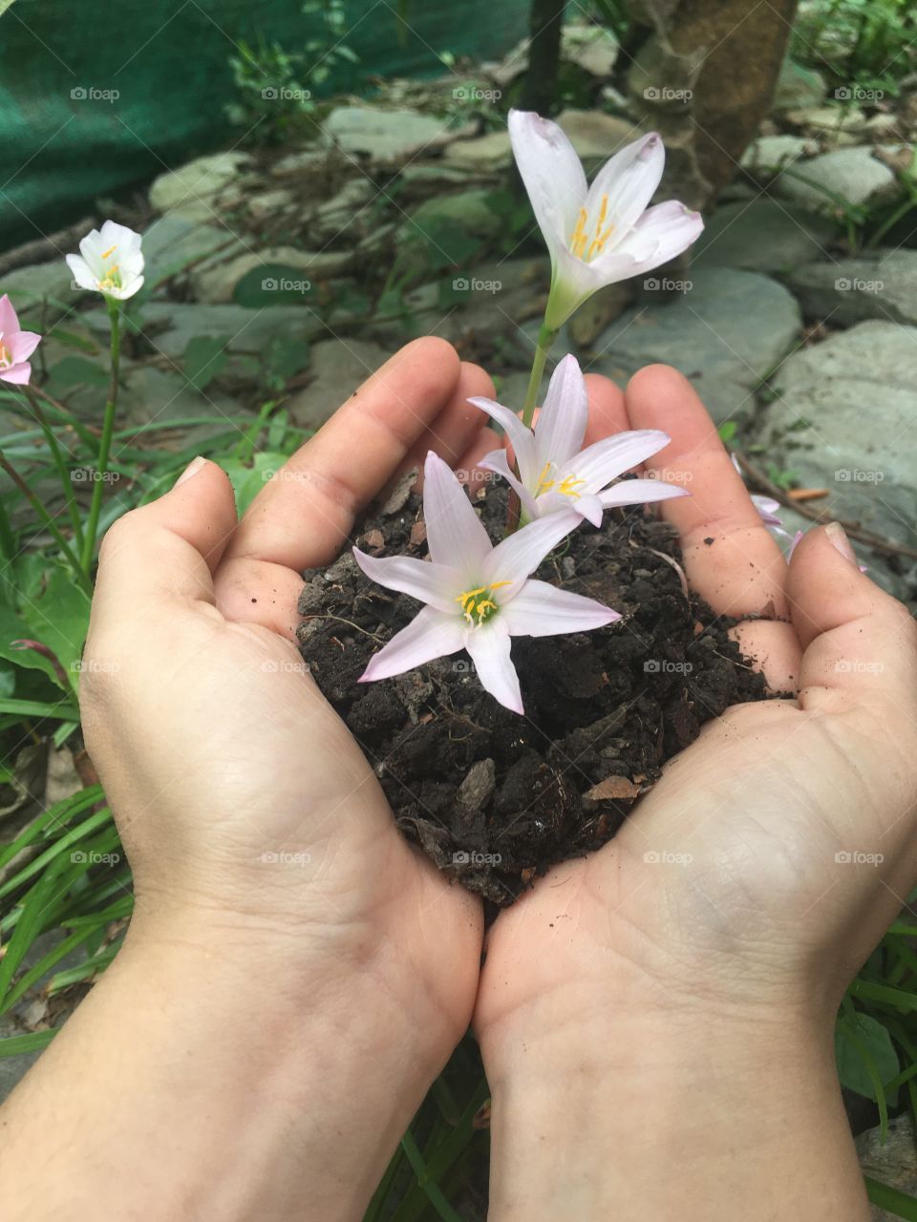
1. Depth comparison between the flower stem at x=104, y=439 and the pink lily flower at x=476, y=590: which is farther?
The flower stem
